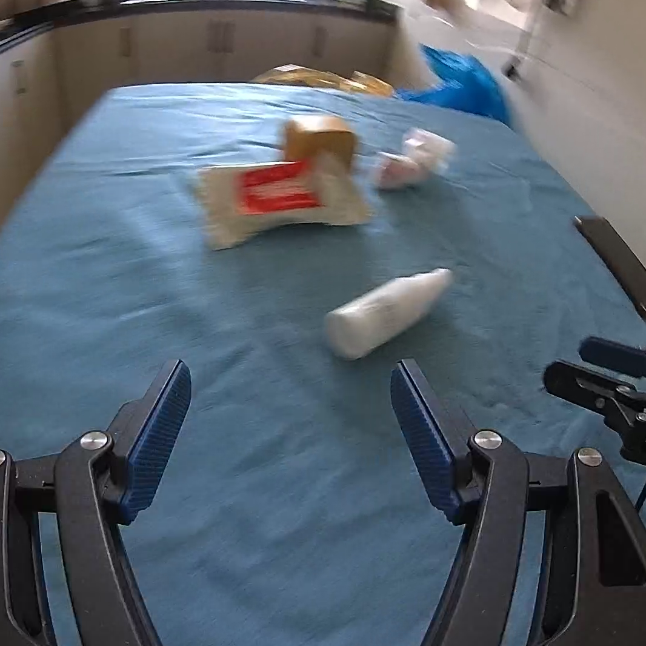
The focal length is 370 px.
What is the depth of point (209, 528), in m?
0.132
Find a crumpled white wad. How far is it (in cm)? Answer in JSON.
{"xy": [412, 159], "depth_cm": 33.7}
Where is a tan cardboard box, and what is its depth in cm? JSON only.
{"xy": [319, 141], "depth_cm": 28.7}
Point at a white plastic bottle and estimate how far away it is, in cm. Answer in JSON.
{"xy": [385, 314], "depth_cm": 20.0}
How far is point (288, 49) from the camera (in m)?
1.318
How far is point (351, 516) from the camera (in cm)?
14.4
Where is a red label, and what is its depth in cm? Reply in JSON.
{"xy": [279, 202], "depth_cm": 27.1}
